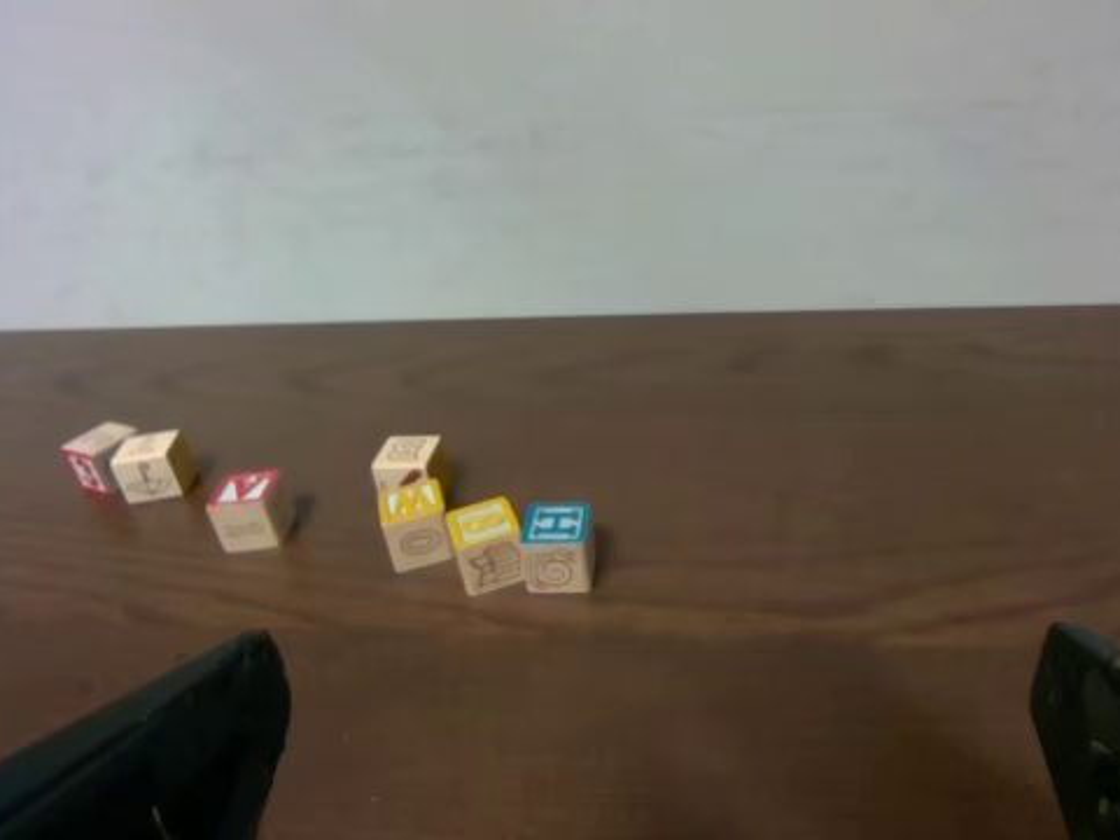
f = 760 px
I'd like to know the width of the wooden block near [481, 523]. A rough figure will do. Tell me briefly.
3 cm or so.

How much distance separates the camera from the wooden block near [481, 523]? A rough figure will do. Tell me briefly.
Approximately 35 cm.

